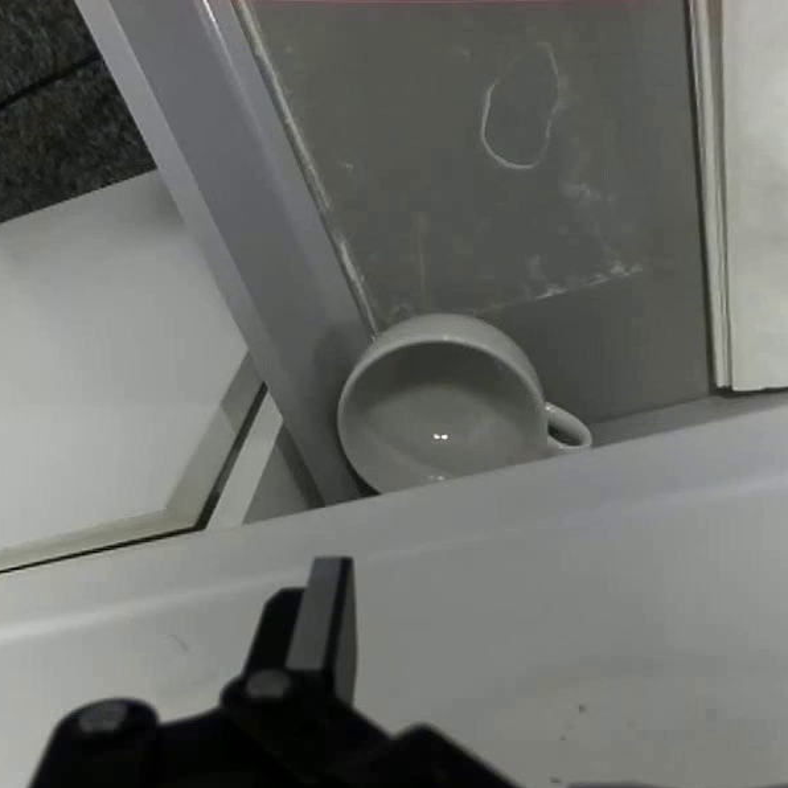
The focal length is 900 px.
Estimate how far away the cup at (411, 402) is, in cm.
41.3
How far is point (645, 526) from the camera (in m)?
0.261
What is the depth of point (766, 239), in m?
0.389
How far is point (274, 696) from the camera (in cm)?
11.2
